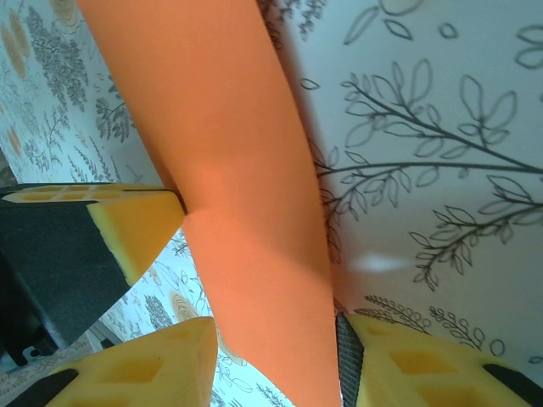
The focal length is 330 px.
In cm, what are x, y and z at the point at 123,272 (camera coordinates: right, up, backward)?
(-5.7, -2.6, -12.4)

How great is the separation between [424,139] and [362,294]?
4.9 cm

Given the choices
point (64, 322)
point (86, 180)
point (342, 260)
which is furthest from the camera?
point (86, 180)

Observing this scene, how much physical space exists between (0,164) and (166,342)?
718mm

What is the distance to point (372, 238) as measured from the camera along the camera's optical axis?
0.086 metres

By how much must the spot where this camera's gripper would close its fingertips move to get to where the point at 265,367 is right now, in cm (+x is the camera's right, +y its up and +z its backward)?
(-0.5, -4.1, -6.1)

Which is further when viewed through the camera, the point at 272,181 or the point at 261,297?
the point at 261,297

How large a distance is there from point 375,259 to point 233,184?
2.09 inches

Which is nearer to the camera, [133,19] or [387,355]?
[387,355]

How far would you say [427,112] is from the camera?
2.56 inches

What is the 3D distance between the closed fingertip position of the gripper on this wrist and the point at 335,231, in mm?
32

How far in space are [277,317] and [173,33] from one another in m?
0.106

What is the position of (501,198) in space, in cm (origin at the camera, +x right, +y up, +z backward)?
(4.3, 0.1, -6.2)

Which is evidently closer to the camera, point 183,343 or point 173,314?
point 183,343

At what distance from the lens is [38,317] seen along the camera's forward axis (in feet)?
0.388

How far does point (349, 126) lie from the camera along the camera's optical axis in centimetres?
7.8

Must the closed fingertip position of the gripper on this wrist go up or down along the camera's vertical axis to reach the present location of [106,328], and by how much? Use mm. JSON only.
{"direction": "down", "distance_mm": 145}

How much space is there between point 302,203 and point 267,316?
5.9cm

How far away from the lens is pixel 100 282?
0.398ft

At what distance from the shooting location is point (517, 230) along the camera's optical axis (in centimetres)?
6.2

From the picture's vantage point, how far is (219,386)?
216mm

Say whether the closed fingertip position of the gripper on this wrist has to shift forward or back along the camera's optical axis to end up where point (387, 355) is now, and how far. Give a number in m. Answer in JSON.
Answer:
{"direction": "back", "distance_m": 0.026}

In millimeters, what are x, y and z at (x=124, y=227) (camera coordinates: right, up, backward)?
(-55, -9, -122)

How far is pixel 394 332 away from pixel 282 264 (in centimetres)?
4.5

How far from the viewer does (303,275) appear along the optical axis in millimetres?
108

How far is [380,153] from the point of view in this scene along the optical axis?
0.075 m

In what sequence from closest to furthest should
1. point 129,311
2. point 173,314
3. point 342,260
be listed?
point 342,260, point 173,314, point 129,311
